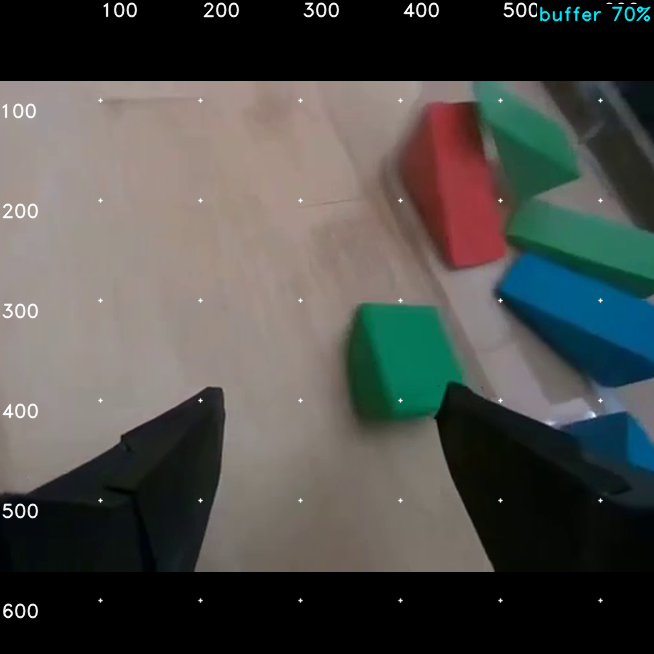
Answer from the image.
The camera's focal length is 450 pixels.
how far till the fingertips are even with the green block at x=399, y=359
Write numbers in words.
Twenty-seven millimetres
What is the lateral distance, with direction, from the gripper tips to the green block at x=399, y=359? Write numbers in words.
Right: twenty-two millimetres
